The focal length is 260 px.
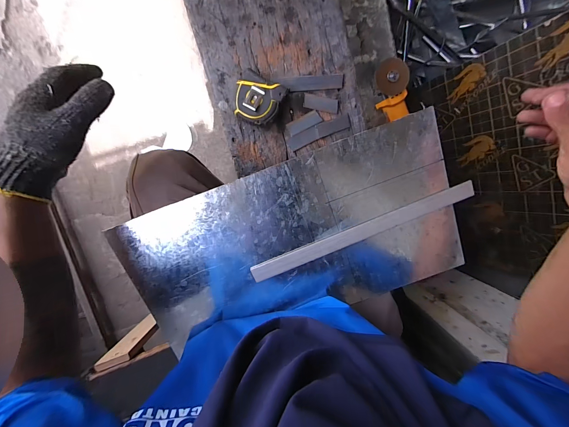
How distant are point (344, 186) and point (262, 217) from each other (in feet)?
0.423

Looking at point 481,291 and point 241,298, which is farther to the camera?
point 481,291

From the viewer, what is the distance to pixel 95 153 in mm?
828

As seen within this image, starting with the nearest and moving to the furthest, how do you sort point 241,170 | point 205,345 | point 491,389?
point 491,389 < point 205,345 < point 241,170

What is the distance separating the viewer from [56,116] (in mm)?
269

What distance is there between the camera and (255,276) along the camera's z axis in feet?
1.332

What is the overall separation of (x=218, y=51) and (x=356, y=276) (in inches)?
17.26

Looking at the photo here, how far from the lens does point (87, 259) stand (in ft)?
2.890

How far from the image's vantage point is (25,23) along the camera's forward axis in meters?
0.784

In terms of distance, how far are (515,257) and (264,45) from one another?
78.4cm

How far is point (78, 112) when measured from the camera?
27.7 cm

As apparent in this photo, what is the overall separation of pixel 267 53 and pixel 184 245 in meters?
0.343

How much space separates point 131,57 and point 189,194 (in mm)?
707

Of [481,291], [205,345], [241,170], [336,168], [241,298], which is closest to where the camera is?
[205,345]

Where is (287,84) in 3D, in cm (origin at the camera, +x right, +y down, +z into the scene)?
(0.6, -22.4, 45.1)

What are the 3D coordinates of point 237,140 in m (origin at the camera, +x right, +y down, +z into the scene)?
(-0.083, -0.129, 0.459)

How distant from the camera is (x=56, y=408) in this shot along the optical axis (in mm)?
231

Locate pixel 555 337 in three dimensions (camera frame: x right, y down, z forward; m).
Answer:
(0.305, 0.140, 0.293)

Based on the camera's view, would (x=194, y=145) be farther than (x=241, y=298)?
Yes

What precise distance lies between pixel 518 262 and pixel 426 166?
529mm

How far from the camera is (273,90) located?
1.353 feet

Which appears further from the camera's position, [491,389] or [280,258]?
[280,258]

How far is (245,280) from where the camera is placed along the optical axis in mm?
414
